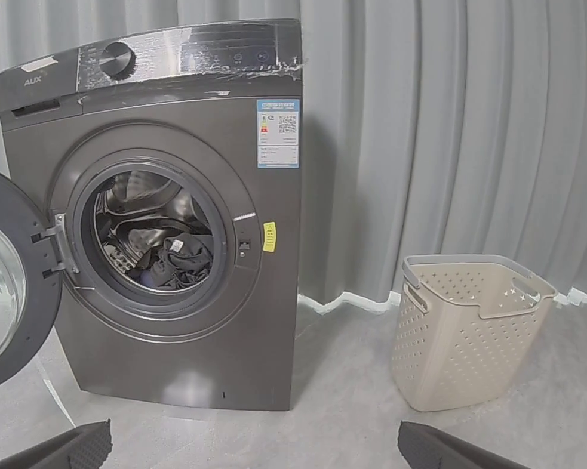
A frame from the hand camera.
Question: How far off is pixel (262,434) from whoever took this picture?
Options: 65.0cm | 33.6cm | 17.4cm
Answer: 65.0cm

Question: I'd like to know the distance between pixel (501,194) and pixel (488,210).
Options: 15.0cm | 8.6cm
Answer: 8.6cm

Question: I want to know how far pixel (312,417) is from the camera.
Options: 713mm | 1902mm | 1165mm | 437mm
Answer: 713mm

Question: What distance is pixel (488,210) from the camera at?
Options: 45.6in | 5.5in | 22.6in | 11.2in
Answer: 45.6in

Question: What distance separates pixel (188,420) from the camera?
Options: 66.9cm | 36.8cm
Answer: 66.9cm

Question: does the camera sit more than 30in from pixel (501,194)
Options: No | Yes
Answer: Yes

